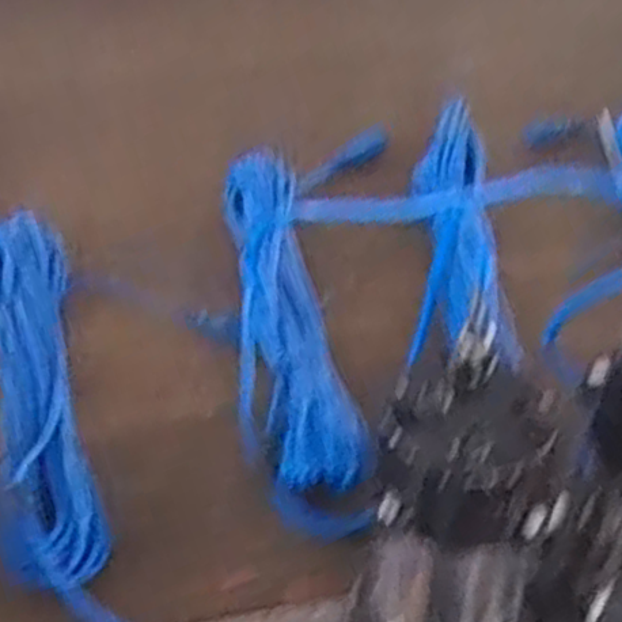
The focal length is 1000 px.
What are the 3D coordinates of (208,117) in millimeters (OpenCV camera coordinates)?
(-120, -226, 1183)

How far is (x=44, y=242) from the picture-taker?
2.876 feet

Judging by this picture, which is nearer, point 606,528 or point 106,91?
point 606,528

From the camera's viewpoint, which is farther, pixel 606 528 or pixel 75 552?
pixel 75 552

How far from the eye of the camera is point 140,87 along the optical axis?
1.183 m

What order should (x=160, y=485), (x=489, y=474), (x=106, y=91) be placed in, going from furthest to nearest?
1. (x=106, y=91)
2. (x=160, y=485)
3. (x=489, y=474)

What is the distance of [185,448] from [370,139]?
39.3 centimetres

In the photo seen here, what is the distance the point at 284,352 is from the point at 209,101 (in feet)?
1.704

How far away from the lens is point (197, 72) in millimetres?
1216

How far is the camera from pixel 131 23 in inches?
48.04

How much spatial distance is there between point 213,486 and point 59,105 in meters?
0.570

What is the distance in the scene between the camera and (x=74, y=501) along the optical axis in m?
0.696

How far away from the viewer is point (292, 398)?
754 mm

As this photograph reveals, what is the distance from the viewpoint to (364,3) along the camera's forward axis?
1.310 m

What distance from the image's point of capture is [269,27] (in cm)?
126.4

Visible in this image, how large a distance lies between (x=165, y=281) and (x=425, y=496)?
47.8 centimetres

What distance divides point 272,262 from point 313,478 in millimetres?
185

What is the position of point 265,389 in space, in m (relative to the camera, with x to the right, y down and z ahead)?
(-0.035, 0.060, 0.755)

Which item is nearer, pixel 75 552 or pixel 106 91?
pixel 75 552

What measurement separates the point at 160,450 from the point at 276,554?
0.130 metres

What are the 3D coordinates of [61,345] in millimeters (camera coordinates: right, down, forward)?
(-208, 29, 828)

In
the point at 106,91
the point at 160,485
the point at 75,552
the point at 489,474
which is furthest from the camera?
the point at 106,91

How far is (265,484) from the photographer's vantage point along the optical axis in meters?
0.728
